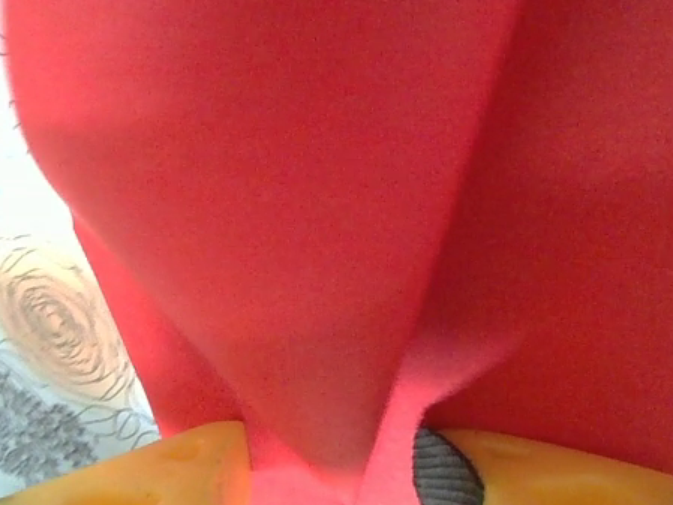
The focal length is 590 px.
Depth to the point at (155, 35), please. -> The point at (155, 35) sits about 7.2 centimetres away.
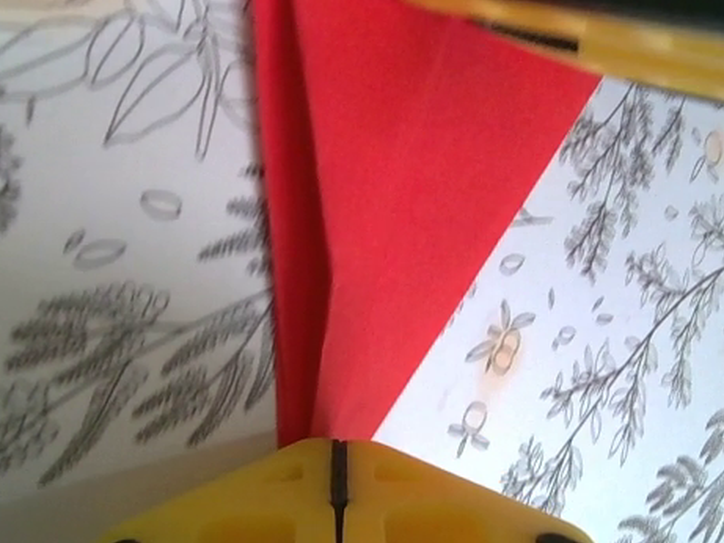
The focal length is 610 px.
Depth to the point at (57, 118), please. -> The point at (57, 118) sits about 7.2 centimetres away.
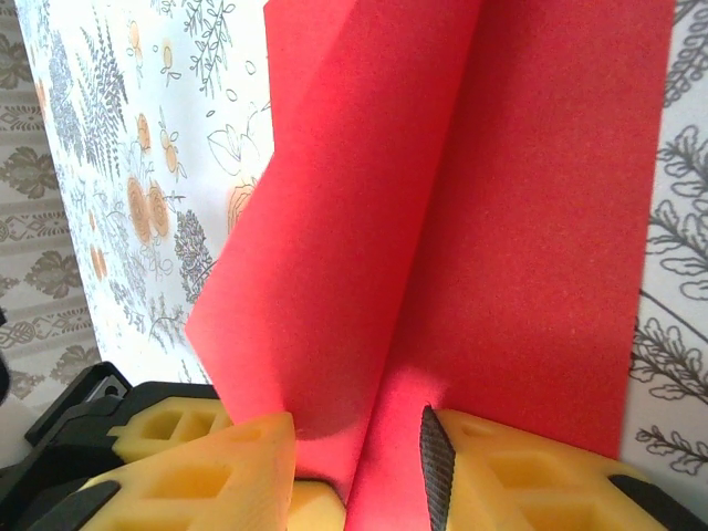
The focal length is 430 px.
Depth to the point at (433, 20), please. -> The point at (433, 20) sits about 6.8 centimetres away.
